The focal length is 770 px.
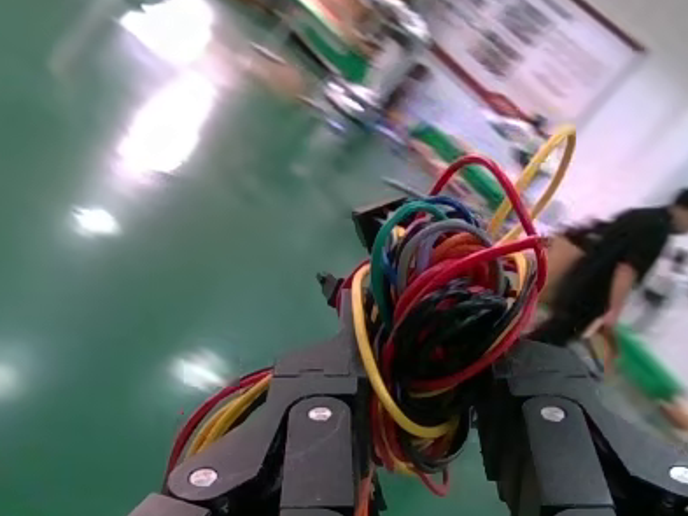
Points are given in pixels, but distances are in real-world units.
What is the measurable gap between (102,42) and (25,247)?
242.6cm

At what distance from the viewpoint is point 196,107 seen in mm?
4847

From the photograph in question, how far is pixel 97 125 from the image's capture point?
3.636 meters

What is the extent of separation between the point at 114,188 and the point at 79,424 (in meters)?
1.453

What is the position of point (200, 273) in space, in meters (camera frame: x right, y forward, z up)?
(-0.593, 3.197, -0.070)

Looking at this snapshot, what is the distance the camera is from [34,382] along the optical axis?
2.055 metres

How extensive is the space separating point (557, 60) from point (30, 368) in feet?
20.495

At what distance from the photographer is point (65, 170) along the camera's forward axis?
3109 millimetres

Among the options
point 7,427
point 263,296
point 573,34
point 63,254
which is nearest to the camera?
point 7,427

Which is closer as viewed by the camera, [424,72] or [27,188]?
[27,188]

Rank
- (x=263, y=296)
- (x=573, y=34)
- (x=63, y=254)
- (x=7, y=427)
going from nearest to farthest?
(x=7, y=427)
(x=63, y=254)
(x=263, y=296)
(x=573, y=34)

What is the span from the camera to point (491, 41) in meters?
7.607

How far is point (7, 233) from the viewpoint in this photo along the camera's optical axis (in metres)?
2.515

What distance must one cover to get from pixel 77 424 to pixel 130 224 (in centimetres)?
124.1

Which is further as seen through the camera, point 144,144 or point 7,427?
point 144,144

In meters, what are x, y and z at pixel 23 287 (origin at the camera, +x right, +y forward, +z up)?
(-0.968, 2.338, -0.093)

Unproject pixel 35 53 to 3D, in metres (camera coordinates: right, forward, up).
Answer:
(-1.486, 3.804, 0.983)

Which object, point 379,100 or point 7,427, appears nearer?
point 7,427

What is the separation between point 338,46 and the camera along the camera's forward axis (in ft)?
25.897

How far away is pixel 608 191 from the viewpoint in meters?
6.709

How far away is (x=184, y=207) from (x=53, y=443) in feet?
5.919

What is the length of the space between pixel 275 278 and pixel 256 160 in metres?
1.412

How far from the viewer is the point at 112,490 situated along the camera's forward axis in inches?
75.65
